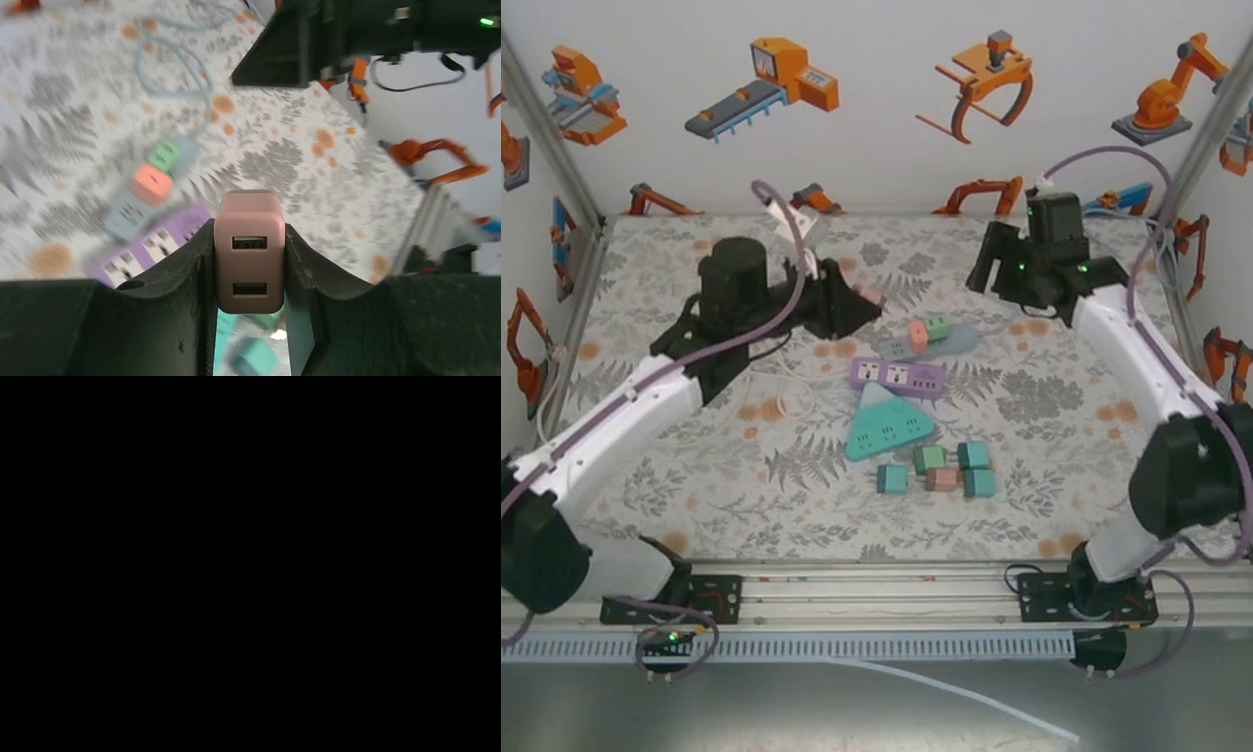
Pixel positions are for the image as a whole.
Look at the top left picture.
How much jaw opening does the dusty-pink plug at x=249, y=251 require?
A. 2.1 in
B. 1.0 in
B.
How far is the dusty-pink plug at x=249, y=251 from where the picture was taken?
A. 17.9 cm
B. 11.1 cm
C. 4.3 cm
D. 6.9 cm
B.
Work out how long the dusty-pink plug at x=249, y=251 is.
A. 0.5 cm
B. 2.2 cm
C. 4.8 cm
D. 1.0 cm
C.
